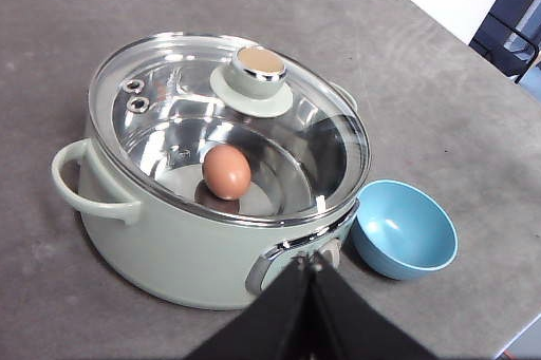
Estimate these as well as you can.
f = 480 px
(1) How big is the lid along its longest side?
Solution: ~234 mm.
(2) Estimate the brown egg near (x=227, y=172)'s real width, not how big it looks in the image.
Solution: ~42 mm.
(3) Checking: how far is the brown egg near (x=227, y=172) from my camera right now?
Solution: ~432 mm.
